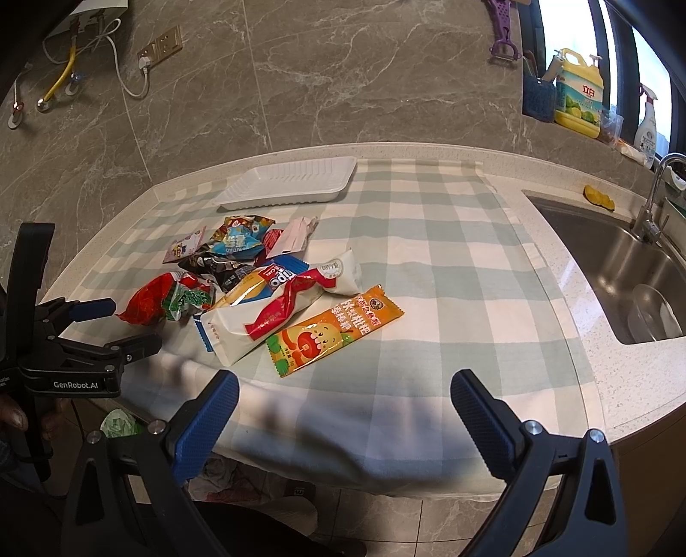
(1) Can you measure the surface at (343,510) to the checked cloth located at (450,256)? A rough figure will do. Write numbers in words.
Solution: Eighty-seven centimetres
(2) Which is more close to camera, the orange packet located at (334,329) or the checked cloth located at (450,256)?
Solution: The orange packet
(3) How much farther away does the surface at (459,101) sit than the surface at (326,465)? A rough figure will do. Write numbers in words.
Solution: Twenty-six centimetres
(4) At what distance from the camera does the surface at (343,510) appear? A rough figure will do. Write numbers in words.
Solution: Sixty-seven centimetres
